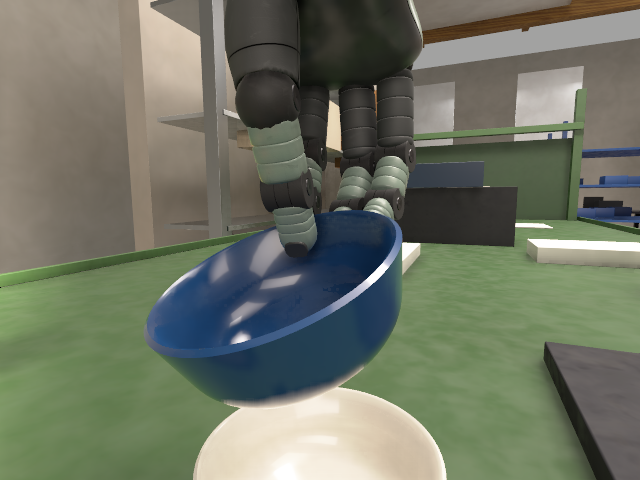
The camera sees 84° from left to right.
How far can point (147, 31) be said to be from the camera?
214.9 cm

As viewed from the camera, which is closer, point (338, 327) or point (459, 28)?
point (338, 327)

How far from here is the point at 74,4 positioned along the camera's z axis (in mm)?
3876

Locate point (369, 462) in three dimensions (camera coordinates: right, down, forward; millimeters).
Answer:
(35, 157, 252)

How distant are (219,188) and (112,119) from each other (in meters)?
3.531

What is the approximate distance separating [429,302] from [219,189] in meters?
1.295

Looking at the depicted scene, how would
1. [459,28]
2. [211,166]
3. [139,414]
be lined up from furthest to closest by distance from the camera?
[459,28], [211,166], [139,414]

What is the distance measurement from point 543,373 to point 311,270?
1.215 ft

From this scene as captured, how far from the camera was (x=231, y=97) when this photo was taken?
2.914 m

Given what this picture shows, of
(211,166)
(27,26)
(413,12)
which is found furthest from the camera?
(27,26)

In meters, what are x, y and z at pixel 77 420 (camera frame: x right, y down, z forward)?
(-0.228, 0.170, 0.335)

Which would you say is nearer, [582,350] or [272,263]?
[272,263]

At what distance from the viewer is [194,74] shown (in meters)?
2.522

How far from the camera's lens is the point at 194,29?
204.8 centimetres

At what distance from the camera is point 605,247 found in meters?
1.062

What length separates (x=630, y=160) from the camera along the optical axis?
8966mm

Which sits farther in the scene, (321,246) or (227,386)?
(321,246)

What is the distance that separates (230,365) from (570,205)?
11.081 ft

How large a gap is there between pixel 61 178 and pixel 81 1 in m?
1.985

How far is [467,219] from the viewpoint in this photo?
148.5 centimetres

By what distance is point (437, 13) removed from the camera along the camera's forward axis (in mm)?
6904

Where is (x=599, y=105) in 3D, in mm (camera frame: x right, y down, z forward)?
(7113, -3423, 9080)

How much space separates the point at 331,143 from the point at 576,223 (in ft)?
6.126
